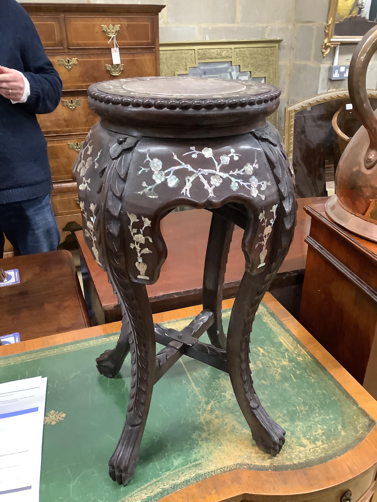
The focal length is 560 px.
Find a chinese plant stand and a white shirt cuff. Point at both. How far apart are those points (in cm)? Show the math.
Chinese plant stand: at (167, 176), depth ≈ 100.1 cm
White shirt cuff: at (25, 90), depth ≈ 168.6 cm
Offset across the image ≈ 57.5 cm
Depth offset = 168.6 - 100.1 = 68.5 cm
Total distance = sqrt(offset across the image^2 + depth offset^2) = sqrt(57.5^2 + 68.5^2) = 89.4 cm
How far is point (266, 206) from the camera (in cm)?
104.7
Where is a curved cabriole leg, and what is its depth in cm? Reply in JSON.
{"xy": [134, 318], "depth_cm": 116.4}
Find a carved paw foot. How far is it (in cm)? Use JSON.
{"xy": [125, 456], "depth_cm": 120.9}
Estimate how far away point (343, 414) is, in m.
1.363
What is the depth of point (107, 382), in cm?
148.1
